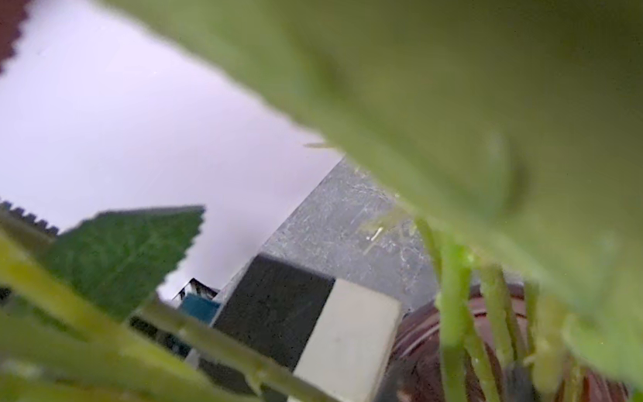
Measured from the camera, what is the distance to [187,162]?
69.5 centimetres

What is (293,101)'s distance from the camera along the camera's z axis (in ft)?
0.211

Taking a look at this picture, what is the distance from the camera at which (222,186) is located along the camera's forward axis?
2.359 ft

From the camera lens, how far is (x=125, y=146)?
0.674 m

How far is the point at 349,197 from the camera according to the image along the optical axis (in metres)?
0.650

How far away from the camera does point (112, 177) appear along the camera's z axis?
692 millimetres

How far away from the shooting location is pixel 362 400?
140mm

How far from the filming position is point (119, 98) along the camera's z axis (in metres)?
0.645
